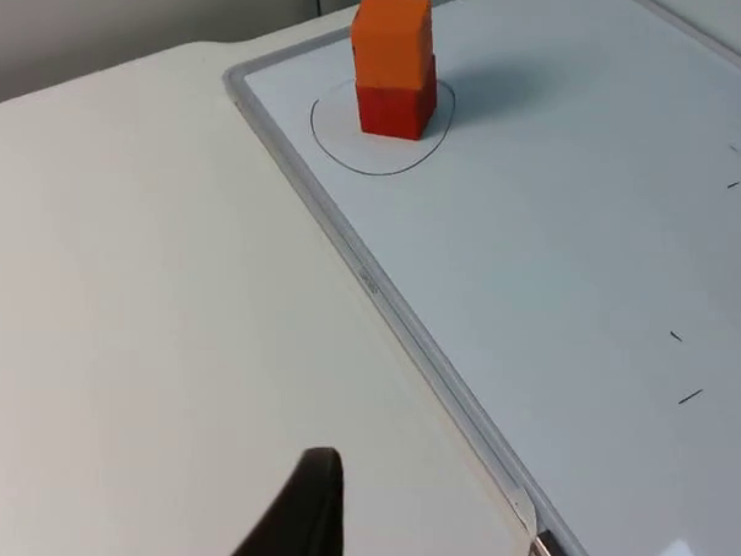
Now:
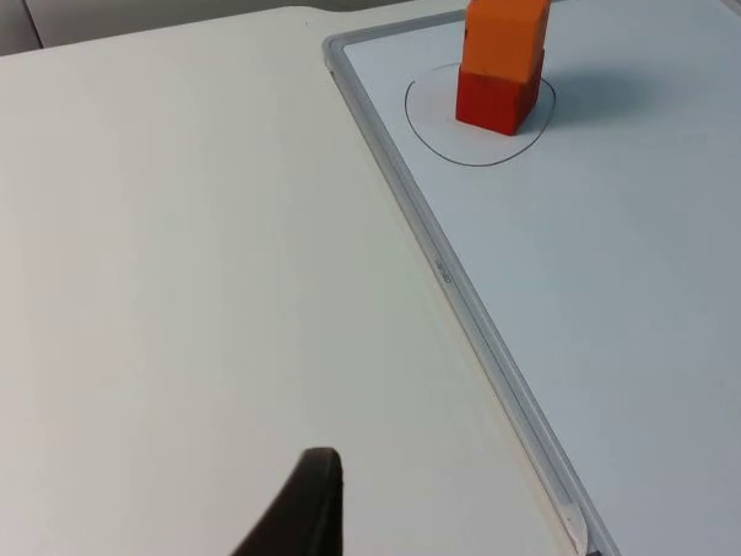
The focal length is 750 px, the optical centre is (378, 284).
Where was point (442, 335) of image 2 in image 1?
[375, 345]
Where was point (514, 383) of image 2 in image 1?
[450, 380]
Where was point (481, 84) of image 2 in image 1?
[378, 96]
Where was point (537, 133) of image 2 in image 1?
[442, 134]
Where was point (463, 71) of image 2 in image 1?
[359, 86]
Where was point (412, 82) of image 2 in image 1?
[316, 102]
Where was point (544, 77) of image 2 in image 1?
[440, 80]
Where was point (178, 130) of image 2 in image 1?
[89, 184]
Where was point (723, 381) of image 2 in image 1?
[644, 345]
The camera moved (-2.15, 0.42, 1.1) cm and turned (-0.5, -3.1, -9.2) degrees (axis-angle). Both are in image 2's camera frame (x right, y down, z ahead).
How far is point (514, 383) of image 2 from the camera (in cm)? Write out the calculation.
Match in image 1: (450, 380)
Lens distortion: small
Corrected for the turn = (450, 380) rotated by (0.5, 3.1, 9.2) degrees = (475, 388)
Parallax in x = 475 - 514 = -39 px
Pixels from centre = 475 - 378 = 97 px
Depth = (focal length * move right - pixels from centre * move ahead) / parallax = (750 * (-2.15) - 97 * 1.1) / (-39) = (-1612.5 - 106.7) / (-39) = -1719.2 / (-39) = 44.1 cm
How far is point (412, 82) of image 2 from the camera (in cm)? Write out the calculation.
Match in image 1: (316, 102)
Lens distortion: small
Corrected for the turn = (316, 102) rotated by (0.5, 3.1, 9.2) degrees = (387, 91)
Parallax in x = 387 - 412 = -25 px
Pixels from centre = 387 - 378 = 9 px
Depth = (focal length * move right - pixels from centre * move ahead) / parallax = (750 * (-2.15) - 9 * 1.1) / (-25) = (-1612.5 - 9.9) / (-25) = -1622.4 / (-25) = 64.9 cm
